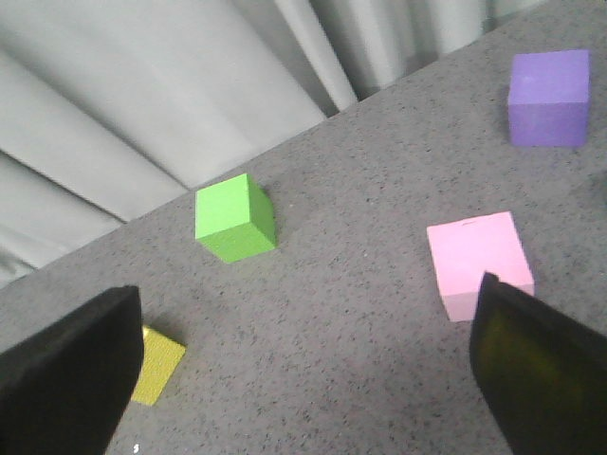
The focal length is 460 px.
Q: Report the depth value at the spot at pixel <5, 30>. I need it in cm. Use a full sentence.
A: The distance between the lens and the spot at pixel <5, 30> is 40.3 cm.
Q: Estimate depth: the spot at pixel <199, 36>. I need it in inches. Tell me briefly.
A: The depth of the spot at pixel <199, 36> is 17.3 in.
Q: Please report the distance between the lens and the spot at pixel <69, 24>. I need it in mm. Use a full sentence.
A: The spot at pixel <69, 24> has a depth from the camera of 418 mm.
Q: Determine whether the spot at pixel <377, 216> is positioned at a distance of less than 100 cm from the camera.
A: Yes.
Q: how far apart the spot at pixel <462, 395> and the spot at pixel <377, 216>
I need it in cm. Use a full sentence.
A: The spot at pixel <462, 395> and the spot at pixel <377, 216> sit about 17.7 cm from each other.
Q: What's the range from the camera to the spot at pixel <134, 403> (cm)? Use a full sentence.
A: The spot at pixel <134, 403> lies at roughly 45.2 cm from the camera.
